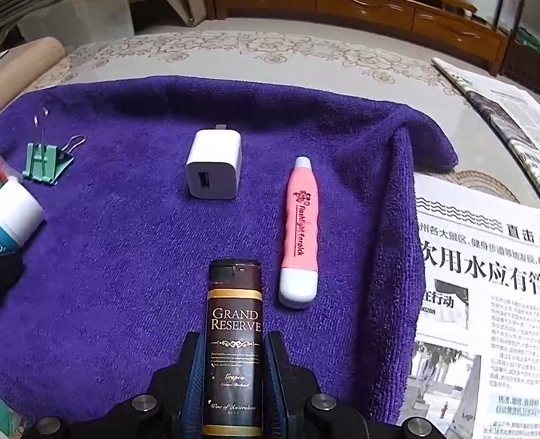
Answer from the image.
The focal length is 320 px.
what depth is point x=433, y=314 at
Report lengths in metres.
0.135

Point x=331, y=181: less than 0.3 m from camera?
yes

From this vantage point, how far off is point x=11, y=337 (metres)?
0.115

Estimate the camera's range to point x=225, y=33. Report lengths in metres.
0.364

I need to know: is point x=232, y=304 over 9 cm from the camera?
yes

